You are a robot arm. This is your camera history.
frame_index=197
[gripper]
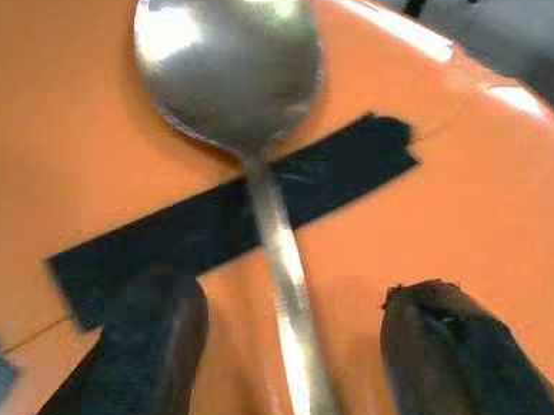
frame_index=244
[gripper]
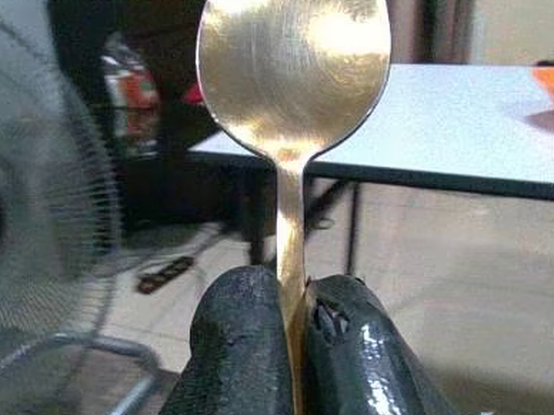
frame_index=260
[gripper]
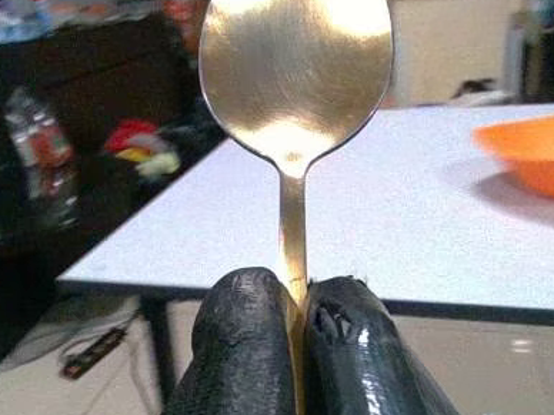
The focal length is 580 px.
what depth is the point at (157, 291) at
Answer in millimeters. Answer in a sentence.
The point at (157, 291) lies at roughly 530 mm from the camera.
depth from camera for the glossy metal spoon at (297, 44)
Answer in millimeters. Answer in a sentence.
Measured from the camera, the glossy metal spoon at (297, 44) is 124 mm away.
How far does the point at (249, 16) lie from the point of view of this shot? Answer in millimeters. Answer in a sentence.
The camera is separated from the point at (249, 16) by 127 mm.
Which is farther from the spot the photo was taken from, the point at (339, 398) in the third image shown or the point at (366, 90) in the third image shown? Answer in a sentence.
Depth comparison of the point at (339, 398) in the third image shown and the point at (366, 90) in the third image shown: the farther is the point at (366, 90) in the third image shown.
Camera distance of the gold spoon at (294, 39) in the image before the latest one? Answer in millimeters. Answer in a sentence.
Relative to the camera, the gold spoon at (294, 39) in the image before the latest one sits at a depth of 126 mm.
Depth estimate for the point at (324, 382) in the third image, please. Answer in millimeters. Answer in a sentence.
The depth of the point at (324, 382) in the third image is 69 mm.
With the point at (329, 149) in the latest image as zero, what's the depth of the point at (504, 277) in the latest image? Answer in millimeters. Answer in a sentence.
The range offset of the point at (504, 277) in the latest image beyond the point at (329, 149) in the latest image is 372 mm.
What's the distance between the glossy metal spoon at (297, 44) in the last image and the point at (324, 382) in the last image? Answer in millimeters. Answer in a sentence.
The distance of the glossy metal spoon at (297, 44) in the last image from the point at (324, 382) in the last image is about 77 mm.
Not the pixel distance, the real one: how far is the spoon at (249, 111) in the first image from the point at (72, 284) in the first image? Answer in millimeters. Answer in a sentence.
The vector from the spoon at (249, 111) in the first image to the point at (72, 284) in the first image has a length of 56 mm.
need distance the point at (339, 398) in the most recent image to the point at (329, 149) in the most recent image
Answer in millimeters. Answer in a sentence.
Measured point to point, the point at (339, 398) in the most recent image and the point at (329, 149) in the most recent image are 65 mm apart.
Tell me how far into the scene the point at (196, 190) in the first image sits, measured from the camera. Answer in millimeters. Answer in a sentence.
From the lens, the point at (196, 190) in the first image is about 129 mm away.
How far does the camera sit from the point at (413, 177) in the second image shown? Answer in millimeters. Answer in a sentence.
Along the camera's viewing axis, the point at (413, 177) in the second image shown is 626 mm out.
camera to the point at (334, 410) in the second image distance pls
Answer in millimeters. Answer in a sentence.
Along the camera's viewing axis, the point at (334, 410) in the second image is 63 mm out.
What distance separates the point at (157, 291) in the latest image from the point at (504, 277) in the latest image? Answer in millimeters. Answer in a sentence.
distance from the point at (157, 291) in the latest image to the point at (504, 277) in the latest image is roughly 303 mm
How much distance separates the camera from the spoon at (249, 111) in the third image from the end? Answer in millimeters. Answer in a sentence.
The distance from the camera to the spoon at (249, 111) in the third image from the end comes out to 138 mm.
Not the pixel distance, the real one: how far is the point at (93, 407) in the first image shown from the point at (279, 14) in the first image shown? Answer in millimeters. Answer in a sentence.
The vector from the point at (93, 407) in the first image shown to the point at (279, 14) in the first image shown has a length of 107 mm.
